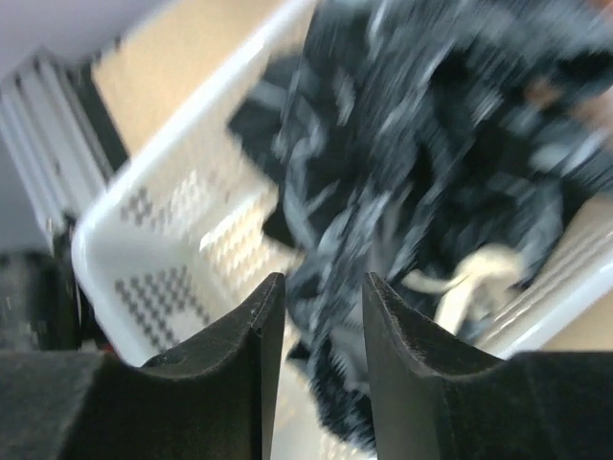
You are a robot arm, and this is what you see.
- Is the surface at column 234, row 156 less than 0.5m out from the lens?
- yes
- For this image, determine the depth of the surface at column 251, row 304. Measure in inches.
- around 4.4in
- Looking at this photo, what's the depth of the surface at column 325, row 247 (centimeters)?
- around 23.8cm
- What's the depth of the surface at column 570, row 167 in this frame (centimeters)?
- around 22.8cm
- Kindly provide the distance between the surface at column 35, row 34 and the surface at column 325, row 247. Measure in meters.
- around 0.426m
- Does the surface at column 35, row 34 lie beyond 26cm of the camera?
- yes
